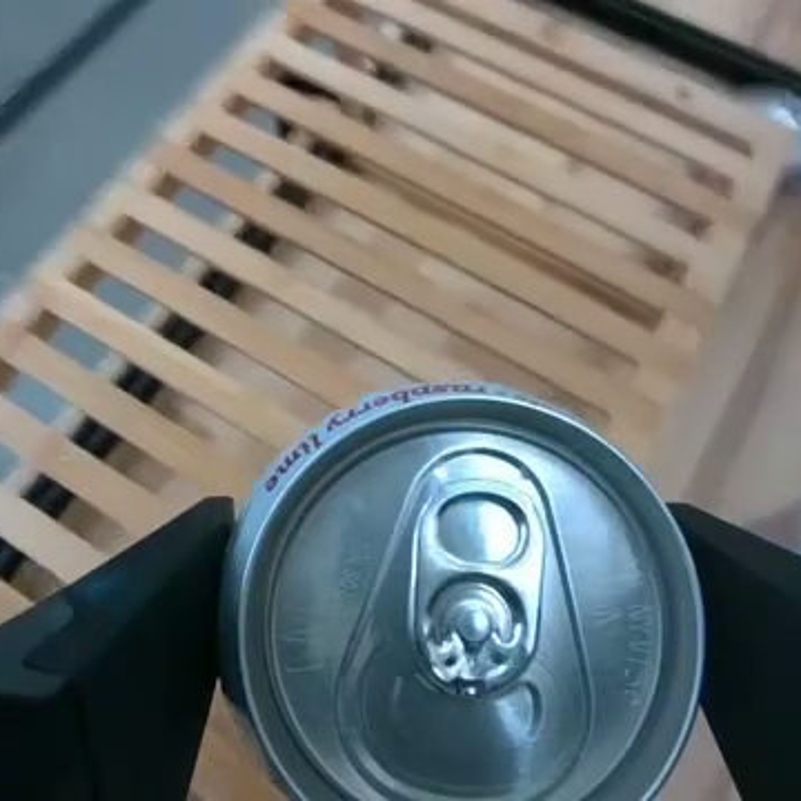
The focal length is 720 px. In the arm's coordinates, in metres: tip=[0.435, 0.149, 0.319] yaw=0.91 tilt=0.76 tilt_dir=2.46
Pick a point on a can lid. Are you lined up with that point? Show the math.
Can lid: pixel (461, 597)
Going straight down, the gripper lands at: (449, 532)
Gap right in the picture: about -0.002 m
Gap up in the picture: about -0.013 m
Picture right, in the arm's axes = (cos(yaw), sin(yaw)) = (cos(0.91), sin(0.91)) = (0.614, 0.790)
Picture up, in the arm's axes = (-sin(yaw), cos(yaw)) = (-0.790, 0.614)
Move = gap right * picture right + gap up * picture up = -0.002 * (0.614, 0.790) + (-0.013) * (-0.790, 0.614) = (0.009, -0.010) m
New position = tip + move = (0.435, 0.149) + (0.009, -0.010) = (0.444, 0.139) m
Length of the move = sqrt(0.009^2 + (-0.010)^2) = 0.013 m
Lined up (within 0.02 m)? 0.013 < 0.02, so yes
